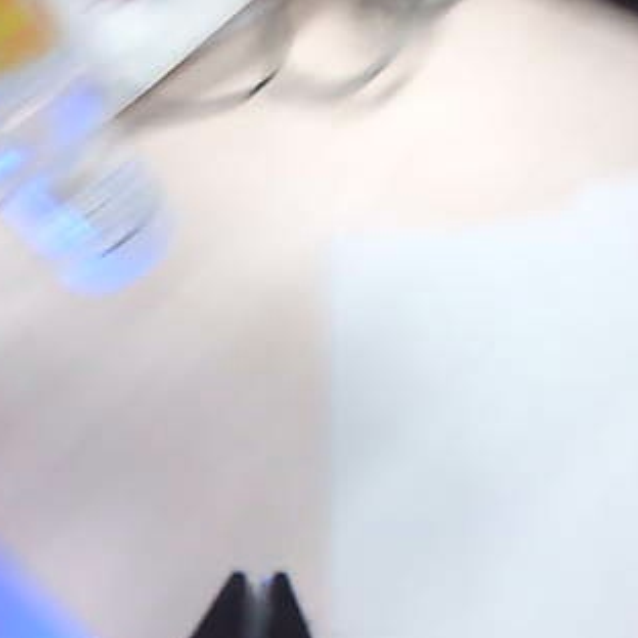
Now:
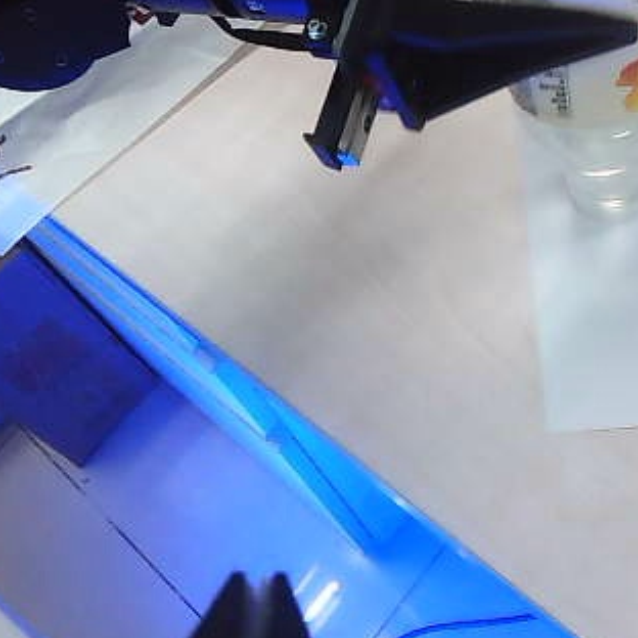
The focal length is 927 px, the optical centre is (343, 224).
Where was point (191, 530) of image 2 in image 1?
out of view
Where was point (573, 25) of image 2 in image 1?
moved
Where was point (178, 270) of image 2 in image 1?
out of view
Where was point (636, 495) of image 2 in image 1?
out of view
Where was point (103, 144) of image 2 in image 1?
out of view
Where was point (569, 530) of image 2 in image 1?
out of view
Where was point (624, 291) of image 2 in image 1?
[421, 506]
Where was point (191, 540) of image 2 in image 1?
out of view
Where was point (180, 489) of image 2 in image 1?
out of view
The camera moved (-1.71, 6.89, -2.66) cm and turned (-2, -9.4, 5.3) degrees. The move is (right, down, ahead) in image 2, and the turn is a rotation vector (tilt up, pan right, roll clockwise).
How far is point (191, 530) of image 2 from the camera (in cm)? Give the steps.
In image 1: out of view, so can't triangulate
Depth ≈ 127.6 cm
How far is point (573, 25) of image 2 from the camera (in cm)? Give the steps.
In image 1: it moved, so can't triangulate
Depth ≈ 30.6 cm
